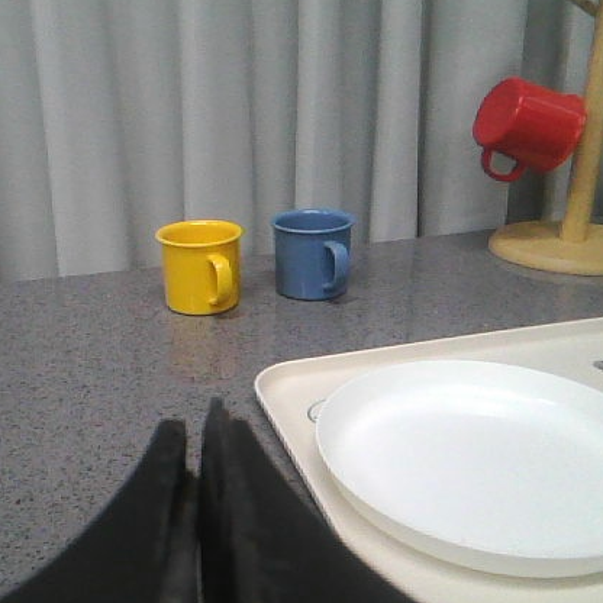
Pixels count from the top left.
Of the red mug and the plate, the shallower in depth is the plate.
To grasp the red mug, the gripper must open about one hundred one millimetres.
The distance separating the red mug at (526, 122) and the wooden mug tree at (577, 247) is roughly one hundred fifty millimetres.
